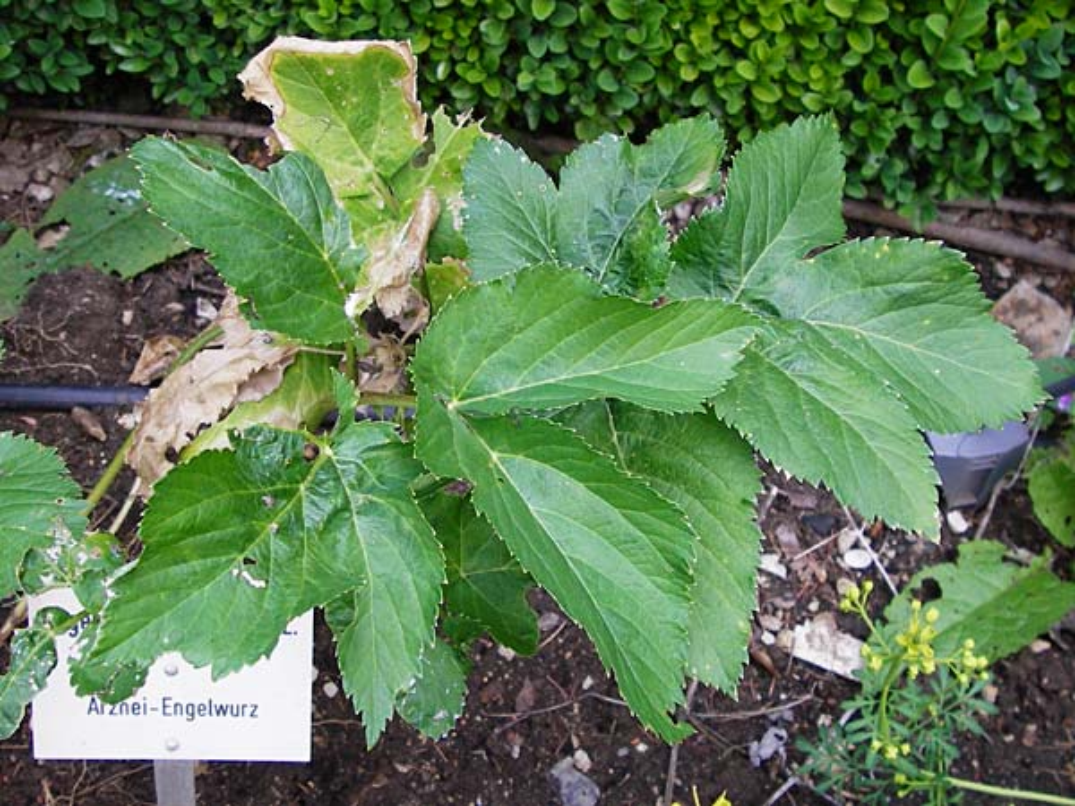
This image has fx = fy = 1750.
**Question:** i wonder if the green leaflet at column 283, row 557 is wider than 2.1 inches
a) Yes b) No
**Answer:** a

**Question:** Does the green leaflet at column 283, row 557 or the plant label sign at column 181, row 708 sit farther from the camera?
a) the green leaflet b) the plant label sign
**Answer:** b

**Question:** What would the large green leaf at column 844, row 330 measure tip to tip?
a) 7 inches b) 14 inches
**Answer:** a

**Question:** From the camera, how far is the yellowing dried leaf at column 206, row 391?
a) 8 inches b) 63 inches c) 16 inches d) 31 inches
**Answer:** d

